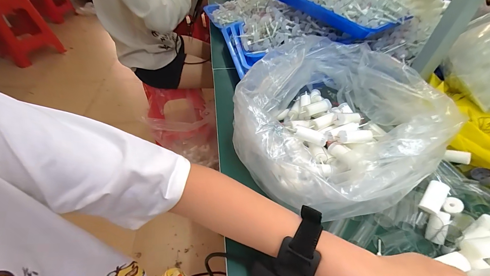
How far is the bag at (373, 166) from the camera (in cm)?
36.1
